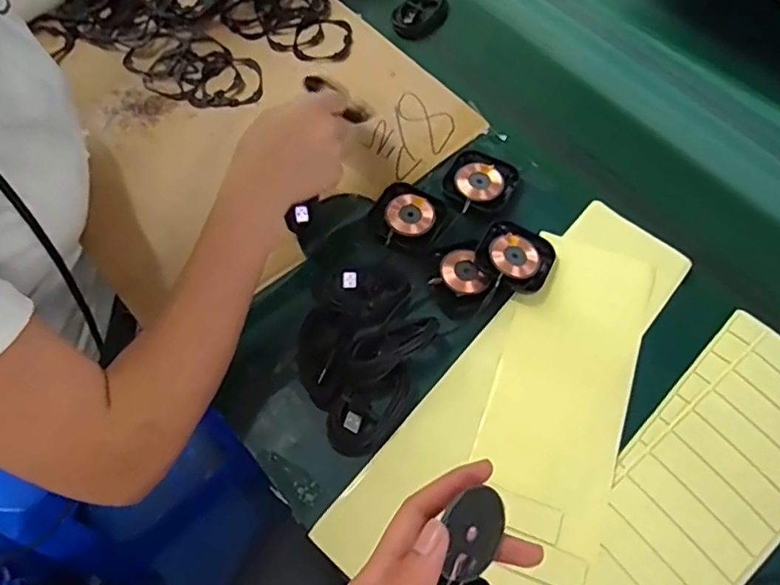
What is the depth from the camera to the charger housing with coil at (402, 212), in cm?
50.5
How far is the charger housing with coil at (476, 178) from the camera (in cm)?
52.0
